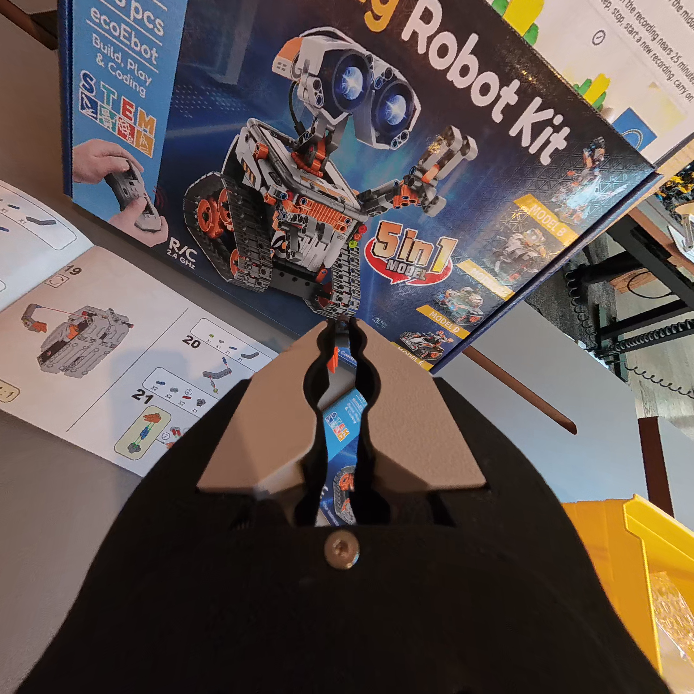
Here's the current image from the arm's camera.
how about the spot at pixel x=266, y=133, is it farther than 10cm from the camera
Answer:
Yes.
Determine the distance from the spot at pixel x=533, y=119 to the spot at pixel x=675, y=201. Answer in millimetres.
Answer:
About 2021mm.
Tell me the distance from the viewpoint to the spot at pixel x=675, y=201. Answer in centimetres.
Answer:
About 139.8cm.
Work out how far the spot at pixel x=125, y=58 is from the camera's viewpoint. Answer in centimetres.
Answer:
About 16.4cm.
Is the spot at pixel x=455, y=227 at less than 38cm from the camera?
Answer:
Yes.
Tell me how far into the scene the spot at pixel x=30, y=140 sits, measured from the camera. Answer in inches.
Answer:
About 9.6in.
